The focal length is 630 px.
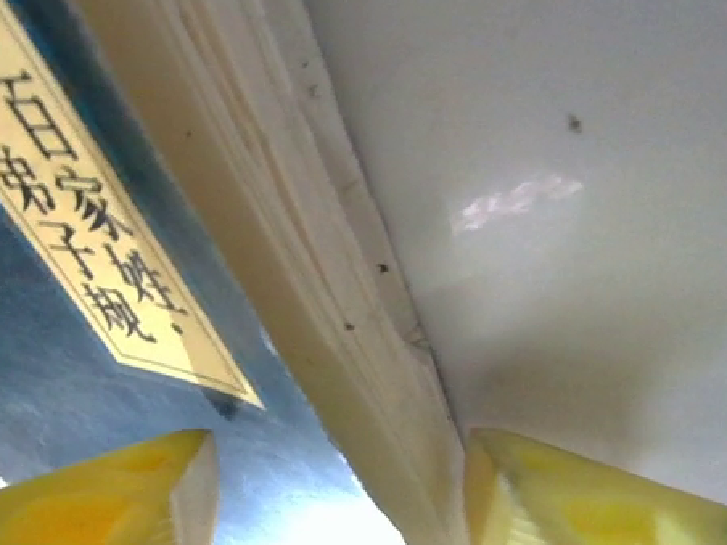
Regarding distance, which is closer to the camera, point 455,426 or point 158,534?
point 158,534

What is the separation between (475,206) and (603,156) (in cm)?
1.5

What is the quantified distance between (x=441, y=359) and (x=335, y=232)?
0.091 ft

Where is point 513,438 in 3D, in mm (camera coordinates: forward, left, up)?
(88, -20, -22)

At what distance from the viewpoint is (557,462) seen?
3.21 inches

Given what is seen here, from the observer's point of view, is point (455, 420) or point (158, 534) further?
point (455, 420)

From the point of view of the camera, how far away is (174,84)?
58mm

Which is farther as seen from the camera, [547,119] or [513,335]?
[513,335]

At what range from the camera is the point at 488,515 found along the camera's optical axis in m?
0.084

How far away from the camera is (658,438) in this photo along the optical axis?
0.090m

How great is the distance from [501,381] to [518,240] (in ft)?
0.087

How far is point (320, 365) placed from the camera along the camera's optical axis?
0.264ft

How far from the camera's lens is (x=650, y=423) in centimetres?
8.8

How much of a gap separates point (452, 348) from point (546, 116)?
0.123 ft

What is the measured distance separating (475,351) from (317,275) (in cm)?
2.7

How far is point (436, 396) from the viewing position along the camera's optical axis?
0.095m

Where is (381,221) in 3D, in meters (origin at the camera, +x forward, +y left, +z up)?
(0.079, -0.002, 0.006)

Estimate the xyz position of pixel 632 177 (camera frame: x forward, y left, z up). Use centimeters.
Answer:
(6.4, -2.7, 1.0)

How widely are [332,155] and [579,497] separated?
1.89 inches

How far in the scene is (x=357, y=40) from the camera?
63 millimetres

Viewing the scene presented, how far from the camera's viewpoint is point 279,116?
0.066 meters
